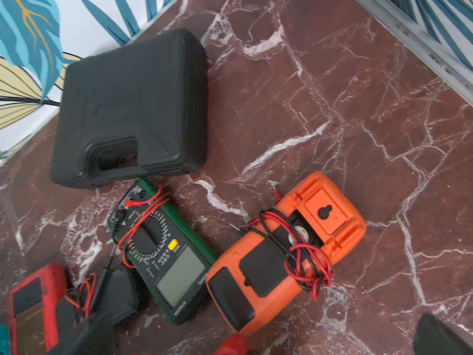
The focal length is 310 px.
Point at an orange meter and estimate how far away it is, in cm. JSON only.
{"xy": [258, 276], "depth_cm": 32.0}
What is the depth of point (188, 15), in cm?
52.8
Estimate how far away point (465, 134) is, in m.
0.333
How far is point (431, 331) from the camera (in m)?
0.087
